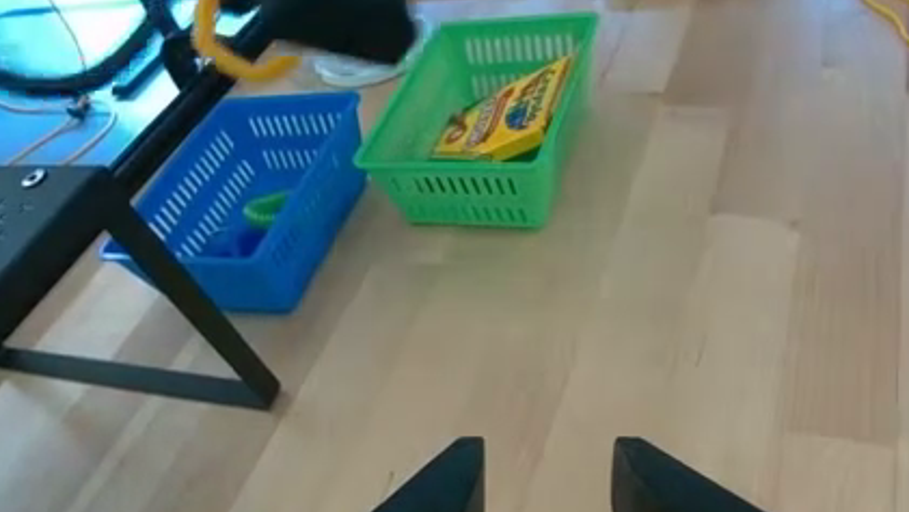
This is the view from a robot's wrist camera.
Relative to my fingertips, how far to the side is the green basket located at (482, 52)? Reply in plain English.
The sideways correction needed to align the end effector with the green basket located at (482, 52) is 1.1 centimetres left.
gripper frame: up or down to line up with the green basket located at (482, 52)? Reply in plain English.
For pointing at the green basket located at (482, 52), the required vertical shift in the gripper frame is up.
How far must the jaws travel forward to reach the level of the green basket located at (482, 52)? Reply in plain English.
The along-axis distance from the fingertips to the green basket located at (482, 52) works out to 42.1 centimetres.
